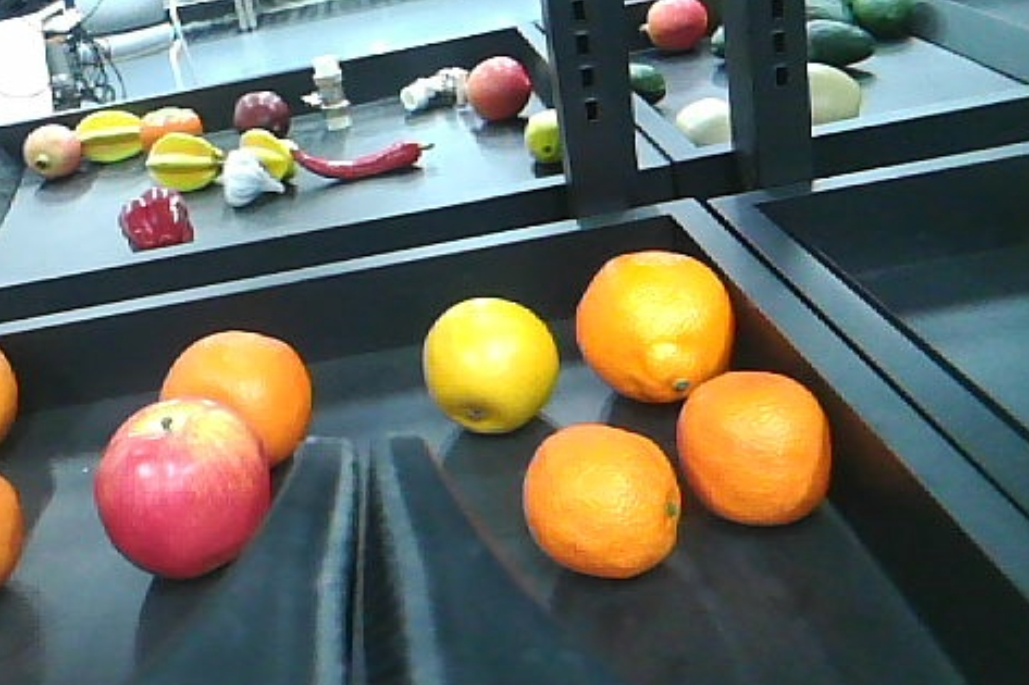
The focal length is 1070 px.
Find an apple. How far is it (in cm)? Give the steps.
Position in the image: (181, 479)
Edge pixels: (119, 549), (245, 423)
Apparent size = √((245 - 119)² + (549 - 423)²) = 178 px
Physical size ≈ 9.3 cm
Depth = focal length · physical size / apparent size = 1070 · 9.3 / 178 = 55.9 cm
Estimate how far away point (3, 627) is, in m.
0.59
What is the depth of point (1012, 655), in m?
0.40
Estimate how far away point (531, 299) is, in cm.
80.9
